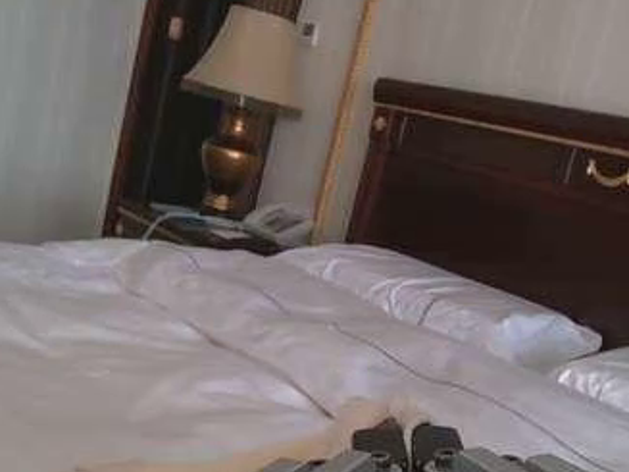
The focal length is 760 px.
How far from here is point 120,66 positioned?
3.806m

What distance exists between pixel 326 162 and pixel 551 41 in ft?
3.049

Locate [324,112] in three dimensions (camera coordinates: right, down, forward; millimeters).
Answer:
(40, -443, 2768)

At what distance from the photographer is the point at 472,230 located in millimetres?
2175

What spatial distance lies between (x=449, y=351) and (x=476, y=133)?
1.083 metres

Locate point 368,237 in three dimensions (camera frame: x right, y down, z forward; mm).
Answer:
(180, 8, 2472)

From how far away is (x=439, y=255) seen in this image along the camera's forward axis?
226.1 cm

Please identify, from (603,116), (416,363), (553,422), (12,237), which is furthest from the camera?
(12,237)

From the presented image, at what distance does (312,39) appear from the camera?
9.341ft

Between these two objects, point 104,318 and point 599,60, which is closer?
point 104,318

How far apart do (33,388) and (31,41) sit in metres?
2.950

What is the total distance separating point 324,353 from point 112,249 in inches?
30.26

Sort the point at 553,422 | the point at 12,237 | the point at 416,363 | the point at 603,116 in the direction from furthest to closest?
the point at 12,237
the point at 603,116
the point at 416,363
the point at 553,422

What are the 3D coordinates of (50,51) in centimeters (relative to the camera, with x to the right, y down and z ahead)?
(-120.2, -84.5, 358.1)

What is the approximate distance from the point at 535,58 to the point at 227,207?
119.9 cm

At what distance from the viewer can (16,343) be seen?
3.554ft

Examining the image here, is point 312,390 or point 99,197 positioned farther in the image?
point 99,197

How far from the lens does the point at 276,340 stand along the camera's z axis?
1.206m

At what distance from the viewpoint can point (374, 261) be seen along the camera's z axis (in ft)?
6.792

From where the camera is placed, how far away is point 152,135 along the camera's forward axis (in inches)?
151.34

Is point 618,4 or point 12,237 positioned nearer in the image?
point 618,4

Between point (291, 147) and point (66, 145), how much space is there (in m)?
1.400

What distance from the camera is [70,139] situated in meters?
3.743
